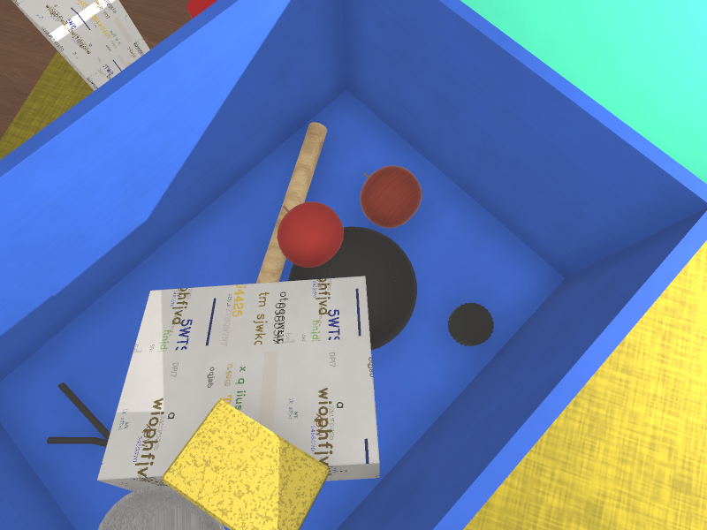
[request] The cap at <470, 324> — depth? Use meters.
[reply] 0.473 m
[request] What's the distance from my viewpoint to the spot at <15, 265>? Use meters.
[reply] 0.377 m
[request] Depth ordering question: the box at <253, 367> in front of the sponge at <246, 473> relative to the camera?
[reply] No
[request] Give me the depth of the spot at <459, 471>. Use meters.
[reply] 0.284 m
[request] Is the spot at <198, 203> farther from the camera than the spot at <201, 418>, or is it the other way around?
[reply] The spot at <198, 203>
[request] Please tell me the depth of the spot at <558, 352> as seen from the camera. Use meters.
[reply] 0.312 m
